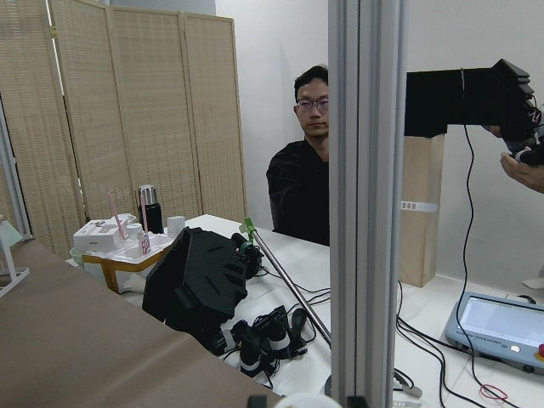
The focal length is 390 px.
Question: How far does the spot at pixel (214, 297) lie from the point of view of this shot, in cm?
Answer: roughly 82.5 centimetres

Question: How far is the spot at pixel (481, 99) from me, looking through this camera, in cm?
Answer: roughly 82.6 centimetres

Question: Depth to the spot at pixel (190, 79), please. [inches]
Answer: roughly 88.3 inches

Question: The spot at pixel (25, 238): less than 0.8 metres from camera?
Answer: no

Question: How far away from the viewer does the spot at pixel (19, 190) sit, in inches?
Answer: roughly 46.6 inches

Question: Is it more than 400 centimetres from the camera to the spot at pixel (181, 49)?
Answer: no

